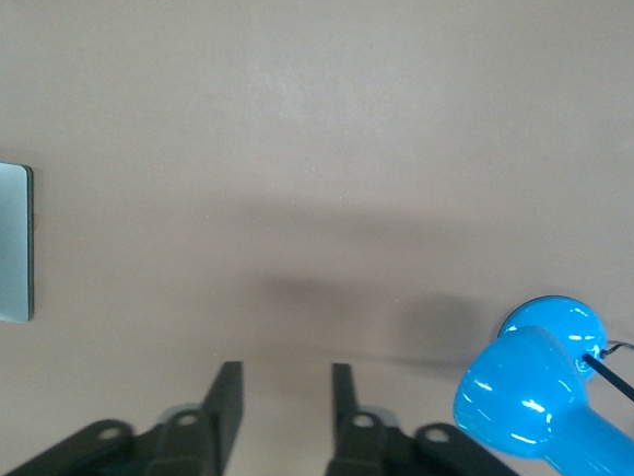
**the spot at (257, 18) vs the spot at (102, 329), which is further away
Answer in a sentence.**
The spot at (102, 329) sits farther back.

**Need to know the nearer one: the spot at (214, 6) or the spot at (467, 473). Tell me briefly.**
The spot at (467, 473), I think.

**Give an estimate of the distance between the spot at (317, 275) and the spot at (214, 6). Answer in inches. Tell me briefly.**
Around 13.6 in, point to point.

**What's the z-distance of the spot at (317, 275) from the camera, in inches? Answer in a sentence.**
That's 21.8 in.

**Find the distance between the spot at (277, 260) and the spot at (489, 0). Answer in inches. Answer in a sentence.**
It comes to 15.6 in.

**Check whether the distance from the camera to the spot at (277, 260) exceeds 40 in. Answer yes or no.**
no

